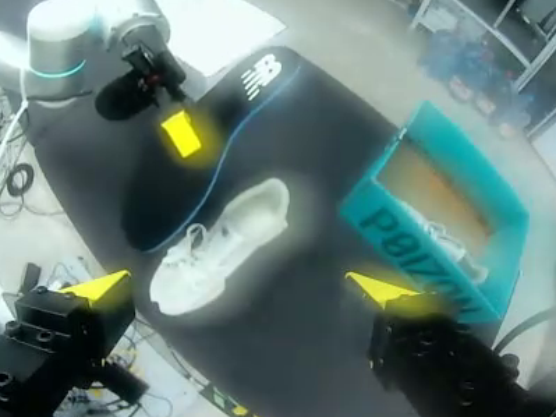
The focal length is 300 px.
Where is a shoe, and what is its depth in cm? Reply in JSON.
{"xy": [192, 272], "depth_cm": 42.0}
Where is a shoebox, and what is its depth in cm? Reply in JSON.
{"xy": [432, 170], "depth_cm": 62.5}
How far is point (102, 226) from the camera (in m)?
0.521
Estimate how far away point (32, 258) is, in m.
1.132
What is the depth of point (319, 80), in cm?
72.9
